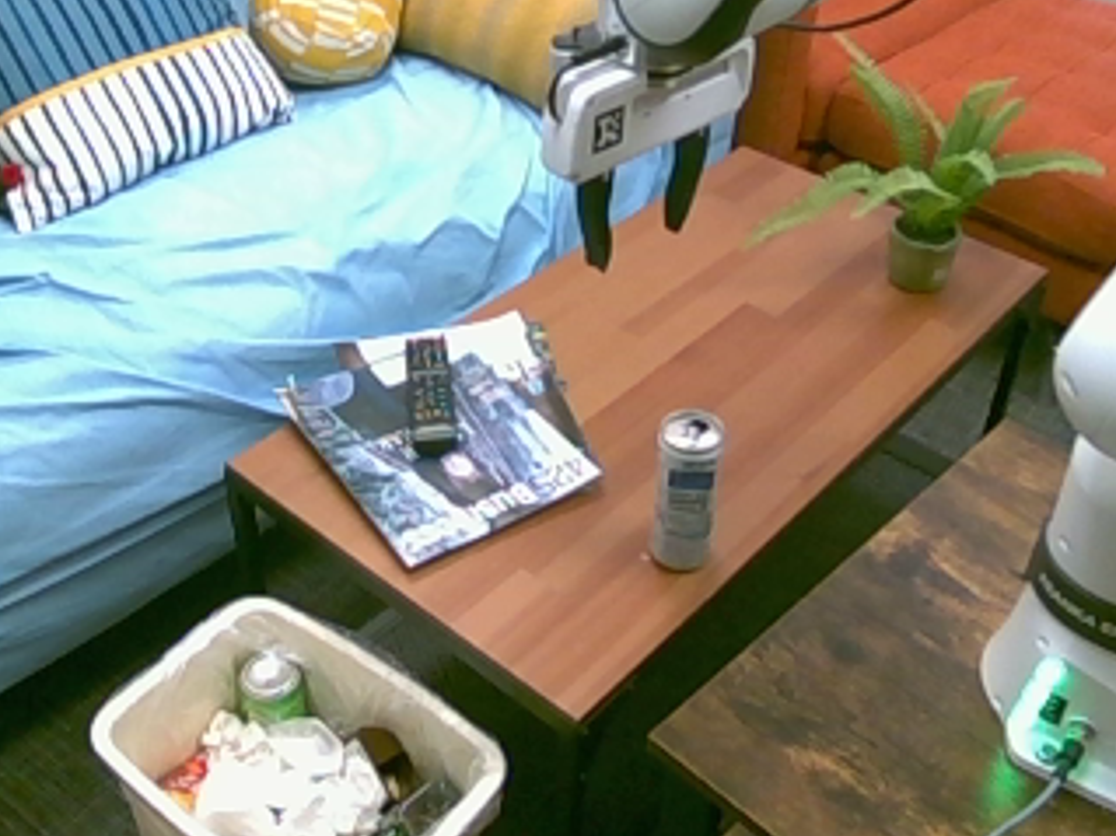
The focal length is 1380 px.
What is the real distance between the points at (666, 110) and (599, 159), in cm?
7.1
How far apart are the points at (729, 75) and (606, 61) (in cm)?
13.1
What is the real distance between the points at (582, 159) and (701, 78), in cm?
12.9
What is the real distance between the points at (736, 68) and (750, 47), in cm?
2.0
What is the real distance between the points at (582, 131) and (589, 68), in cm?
4.5
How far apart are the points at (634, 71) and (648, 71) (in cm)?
1.4
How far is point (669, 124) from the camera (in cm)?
104.5
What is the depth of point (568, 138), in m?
0.98
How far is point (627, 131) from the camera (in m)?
1.01
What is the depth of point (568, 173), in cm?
99.3
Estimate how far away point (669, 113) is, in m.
1.04
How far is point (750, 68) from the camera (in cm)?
107.6
